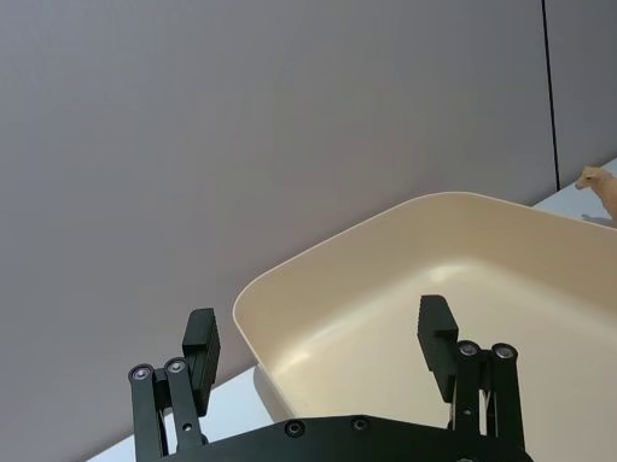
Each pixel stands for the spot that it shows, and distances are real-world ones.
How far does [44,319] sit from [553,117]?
546 millimetres

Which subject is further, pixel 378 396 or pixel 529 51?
pixel 529 51

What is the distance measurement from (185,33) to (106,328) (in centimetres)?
22.3

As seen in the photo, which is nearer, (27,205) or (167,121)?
(27,205)

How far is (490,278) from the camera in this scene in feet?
1.411

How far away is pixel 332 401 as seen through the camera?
1.121 feet

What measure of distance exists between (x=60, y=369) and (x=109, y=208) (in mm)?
128

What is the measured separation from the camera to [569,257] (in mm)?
363

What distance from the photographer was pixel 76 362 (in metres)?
0.349

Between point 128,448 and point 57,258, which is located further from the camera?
point 128,448

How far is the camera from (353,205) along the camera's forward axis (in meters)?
0.438

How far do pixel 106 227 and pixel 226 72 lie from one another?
0.141 m

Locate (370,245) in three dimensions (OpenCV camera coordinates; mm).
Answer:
(55, 13, 431)

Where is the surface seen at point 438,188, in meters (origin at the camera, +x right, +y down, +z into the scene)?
(0.132, -0.043, 0.486)

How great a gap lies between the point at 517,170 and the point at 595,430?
0.315 m

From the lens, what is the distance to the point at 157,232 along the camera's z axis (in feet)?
1.156

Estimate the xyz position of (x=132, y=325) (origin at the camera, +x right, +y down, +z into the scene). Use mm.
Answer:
(-137, 73, 363)

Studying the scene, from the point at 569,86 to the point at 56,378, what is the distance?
58.7cm

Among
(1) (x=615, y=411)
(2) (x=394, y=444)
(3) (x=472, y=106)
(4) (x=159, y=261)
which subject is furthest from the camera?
(3) (x=472, y=106)

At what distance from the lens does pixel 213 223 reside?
0.373 metres

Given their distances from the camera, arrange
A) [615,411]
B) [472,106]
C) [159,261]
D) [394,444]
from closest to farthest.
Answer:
[394,444], [615,411], [159,261], [472,106]

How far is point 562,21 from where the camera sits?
50.8 cm

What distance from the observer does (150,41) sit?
0.313m
